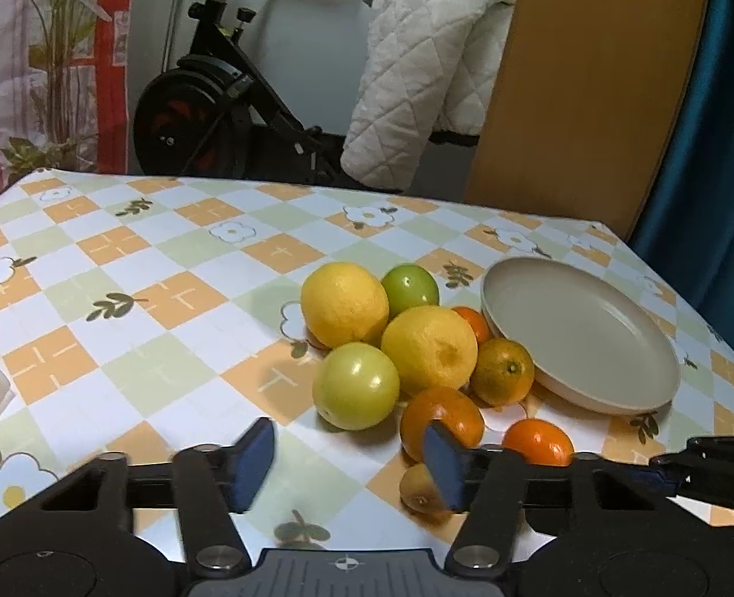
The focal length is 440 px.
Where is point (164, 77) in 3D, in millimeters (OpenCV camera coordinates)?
(-599, -676, 1094)

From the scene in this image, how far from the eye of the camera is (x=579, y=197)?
674 mm

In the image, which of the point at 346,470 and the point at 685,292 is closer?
the point at 346,470

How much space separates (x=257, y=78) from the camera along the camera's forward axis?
1.070m

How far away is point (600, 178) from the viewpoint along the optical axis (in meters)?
0.645

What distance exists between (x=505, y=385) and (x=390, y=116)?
69.4cm

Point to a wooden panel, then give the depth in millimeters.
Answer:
(592, 76), 564 millimeters

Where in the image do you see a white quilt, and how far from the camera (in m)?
(428, 76), 0.759 m

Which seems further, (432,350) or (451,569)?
(432,350)

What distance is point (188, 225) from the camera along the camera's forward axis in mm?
391

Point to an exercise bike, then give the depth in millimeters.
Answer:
[218, 105], 1082 millimeters

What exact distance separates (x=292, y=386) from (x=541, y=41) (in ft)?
2.103

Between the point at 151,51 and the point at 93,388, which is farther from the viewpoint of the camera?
the point at 151,51

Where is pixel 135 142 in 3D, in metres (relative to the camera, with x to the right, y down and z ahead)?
(-0.760, -0.532, 1.247)

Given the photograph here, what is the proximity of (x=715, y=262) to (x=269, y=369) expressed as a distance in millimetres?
671

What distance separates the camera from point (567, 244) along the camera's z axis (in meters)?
0.536

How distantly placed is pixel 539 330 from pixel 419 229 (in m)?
0.183

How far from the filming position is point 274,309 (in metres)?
0.312

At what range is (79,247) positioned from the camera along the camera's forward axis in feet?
1.080

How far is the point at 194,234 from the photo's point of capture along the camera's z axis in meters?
0.378
